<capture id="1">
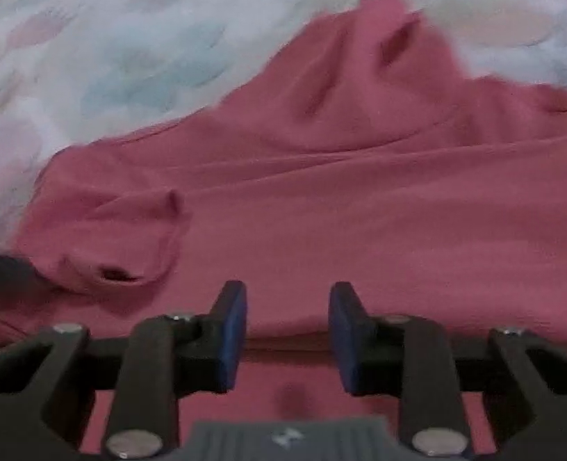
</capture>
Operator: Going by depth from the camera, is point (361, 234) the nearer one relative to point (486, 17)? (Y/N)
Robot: Y.
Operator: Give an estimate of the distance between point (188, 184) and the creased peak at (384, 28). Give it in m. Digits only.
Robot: 0.158
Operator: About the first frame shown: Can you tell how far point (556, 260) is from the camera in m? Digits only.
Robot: 0.197
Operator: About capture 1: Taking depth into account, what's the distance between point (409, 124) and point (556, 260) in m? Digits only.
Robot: 0.117
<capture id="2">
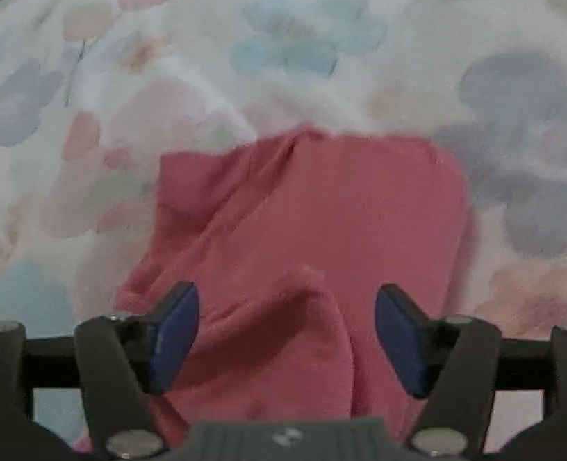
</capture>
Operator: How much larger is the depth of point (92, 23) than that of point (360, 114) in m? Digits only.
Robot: 0.255
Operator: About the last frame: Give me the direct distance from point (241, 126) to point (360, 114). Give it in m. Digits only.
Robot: 0.096
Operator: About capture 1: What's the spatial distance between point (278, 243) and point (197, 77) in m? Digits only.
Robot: 0.205
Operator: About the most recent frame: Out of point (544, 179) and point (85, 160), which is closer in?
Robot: point (544, 179)
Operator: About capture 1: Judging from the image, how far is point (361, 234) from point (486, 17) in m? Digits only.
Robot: 0.206
